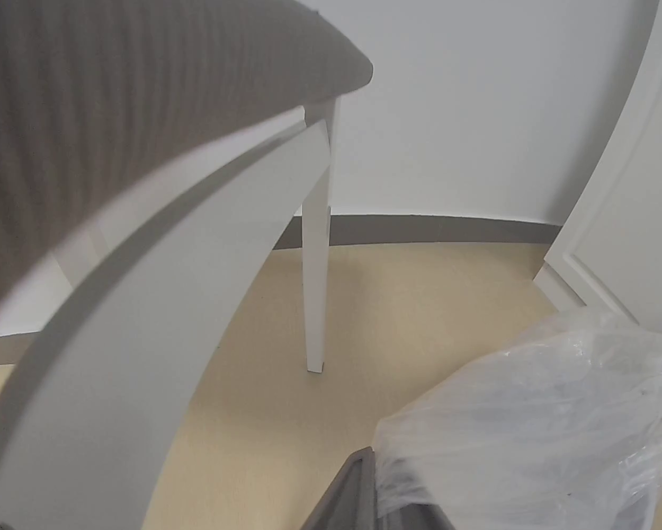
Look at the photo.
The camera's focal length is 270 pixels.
How far does the point at (317, 217) sit from the point at (255, 442) (millimetres)? Roughly is fine.
Approx. 326 mm

Tell me which of the point at (417, 155) and the point at (324, 359) is more distant from the lens.
The point at (417, 155)

If you measured from the camera, would the point at (286, 379) or the point at (255, 442) be closer?
The point at (255, 442)

What's the distance to the point at (317, 217) from the camera position (millimetres)? Roughly is fine.
Approx. 279 mm

Is the point at (426, 142) or the point at (181, 514) the nearer one?
The point at (181, 514)

The point at (426, 142) to the point at (324, 359), how far (millimetres)? Roughly is fine.
Approx. 545 mm

